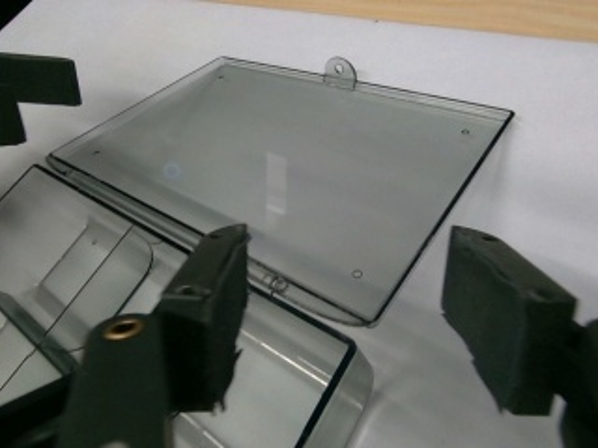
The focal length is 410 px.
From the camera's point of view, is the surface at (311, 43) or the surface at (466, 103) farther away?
The surface at (311, 43).
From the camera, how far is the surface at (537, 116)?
0.172 m.
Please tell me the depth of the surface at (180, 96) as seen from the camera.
0.265 m.
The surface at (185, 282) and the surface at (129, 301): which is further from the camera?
The surface at (129, 301).
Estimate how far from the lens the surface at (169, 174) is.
0.229 m.
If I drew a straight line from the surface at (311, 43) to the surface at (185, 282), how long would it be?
0.214 m.
